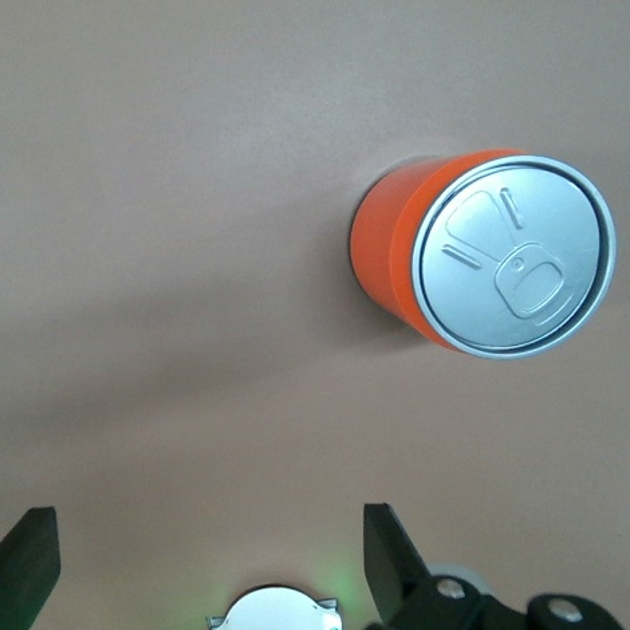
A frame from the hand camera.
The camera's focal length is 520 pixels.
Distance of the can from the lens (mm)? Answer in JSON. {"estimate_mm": 411}
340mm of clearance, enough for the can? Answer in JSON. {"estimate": true}
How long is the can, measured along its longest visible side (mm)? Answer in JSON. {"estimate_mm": 243}
